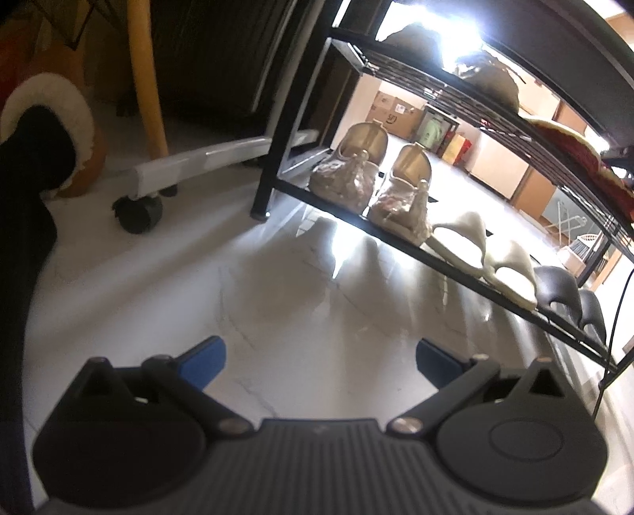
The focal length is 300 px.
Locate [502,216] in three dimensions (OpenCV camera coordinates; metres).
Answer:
(1.187, -0.346, 1.632)

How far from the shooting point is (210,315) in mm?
235

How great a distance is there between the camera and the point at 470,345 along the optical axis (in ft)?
1.084

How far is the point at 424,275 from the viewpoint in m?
0.427

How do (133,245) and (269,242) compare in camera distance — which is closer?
(133,245)

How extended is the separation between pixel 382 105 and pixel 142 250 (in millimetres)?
2653

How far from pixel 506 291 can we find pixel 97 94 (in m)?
1.143

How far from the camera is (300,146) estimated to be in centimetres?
58.4

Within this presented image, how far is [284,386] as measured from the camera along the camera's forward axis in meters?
0.210

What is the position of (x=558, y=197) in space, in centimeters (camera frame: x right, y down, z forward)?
(220.9, -67.7, 201.0)

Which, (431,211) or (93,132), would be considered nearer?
(93,132)

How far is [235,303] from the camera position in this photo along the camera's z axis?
10.11 inches

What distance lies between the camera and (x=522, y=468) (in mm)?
37

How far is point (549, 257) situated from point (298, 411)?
161.0cm

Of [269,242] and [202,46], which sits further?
[202,46]

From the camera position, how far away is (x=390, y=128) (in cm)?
241.6

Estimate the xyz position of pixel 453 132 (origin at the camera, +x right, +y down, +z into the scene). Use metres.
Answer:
(1.328, -1.369, 2.481)

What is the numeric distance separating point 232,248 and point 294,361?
14.9 centimetres

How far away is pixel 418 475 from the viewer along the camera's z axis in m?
0.042

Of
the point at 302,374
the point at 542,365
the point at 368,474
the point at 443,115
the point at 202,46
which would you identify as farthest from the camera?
the point at 443,115

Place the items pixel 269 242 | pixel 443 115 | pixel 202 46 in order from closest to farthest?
pixel 269 242 < pixel 202 46 < pixel 443 115

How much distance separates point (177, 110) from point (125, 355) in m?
0.550

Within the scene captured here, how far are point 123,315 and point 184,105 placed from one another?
49.2 centimetres
